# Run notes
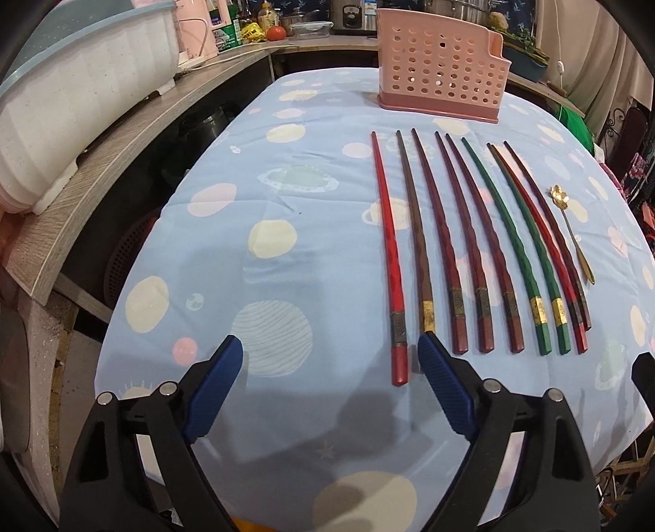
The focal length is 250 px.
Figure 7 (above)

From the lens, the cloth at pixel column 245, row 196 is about 198 mm away.
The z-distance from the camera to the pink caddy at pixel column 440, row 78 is 227 mm.
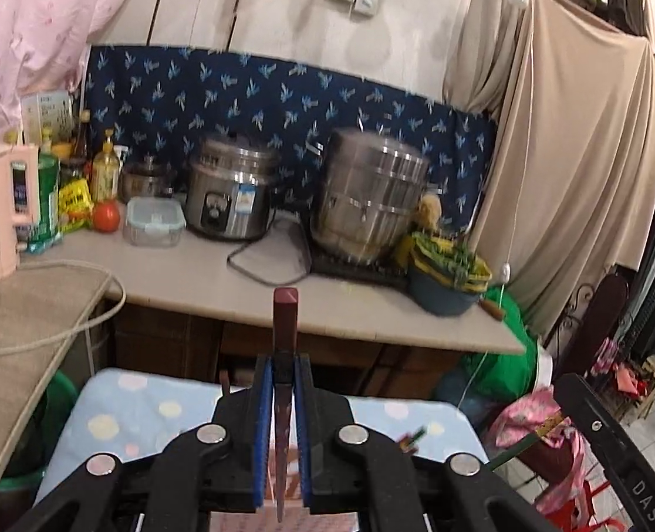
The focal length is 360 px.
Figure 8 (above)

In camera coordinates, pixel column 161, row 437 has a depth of 419 mm.
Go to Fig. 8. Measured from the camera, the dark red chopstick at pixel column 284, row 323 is 112 mm away.
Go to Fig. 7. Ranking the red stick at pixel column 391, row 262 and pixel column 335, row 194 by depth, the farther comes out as pixel column 335, row 194.
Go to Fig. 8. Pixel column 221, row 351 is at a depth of 846 mm.
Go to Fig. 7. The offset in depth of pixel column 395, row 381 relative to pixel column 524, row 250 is -30 mm.
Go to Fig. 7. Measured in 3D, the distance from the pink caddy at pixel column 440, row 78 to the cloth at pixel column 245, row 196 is 277 mm.
